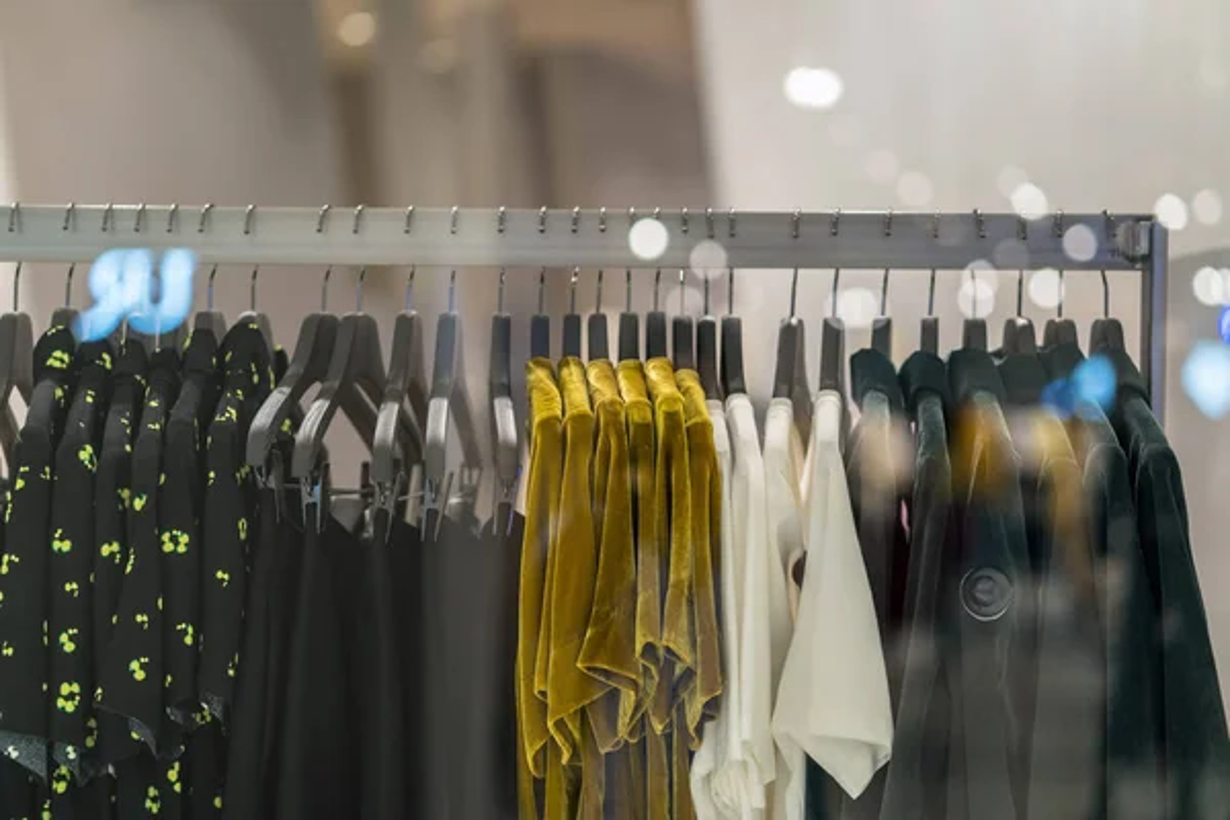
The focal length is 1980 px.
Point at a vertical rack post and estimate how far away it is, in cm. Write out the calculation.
Pixel: (1155, 316)
Edge pixels: (1155, 220), (1159, 421)
Size in pixels = √((1159 - 1155)² + (421 - 220)²) = 201 px
Physical size ≈ 19.1 cm
Distance from the camera = focal length × physical size / size in pixels = 1980 × 19.1 / 201 = 188.1 cm
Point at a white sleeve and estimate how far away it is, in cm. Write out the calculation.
Pixel: (835, 650)
Edge pixels: (802, 810), (831, 441)
Size in pixels = √((831 - 802)² + (810 - 441)²) = 370 px
Physical size ≈ 30.9 cm
Distance from the camera = focal length × physical size / size in pixels = 1980 × 30.9 / 370 = 165.4 cm
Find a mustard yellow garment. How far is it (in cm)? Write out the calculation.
Pixel: (675, 577)
Edge pixels: (663, 359), (679, 814)
Size in pixels = √((679 - 663)² + (814 - 359)²) = 455 px
Physical size ≈ 38.4 cm
Distance from the camera = focal length × physical size / size in pixels = 1980 × 38.4 / 455 = 167.1 cm
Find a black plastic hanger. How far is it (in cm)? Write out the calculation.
Pixel: (447, 413)
Edge pixels: (435, 536), (454, 271)
Size in pixels = √((454 - 435)² + (536 - 271)²) = 266 px
Physical size ≈ 24.5 cm
Distance from the camera = focal length × physical size / size in pixels = 1980 × 24.5 / 266 = 182.4 cm
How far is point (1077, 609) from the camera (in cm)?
164.3
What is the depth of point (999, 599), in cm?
163.4
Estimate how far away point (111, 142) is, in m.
2.42
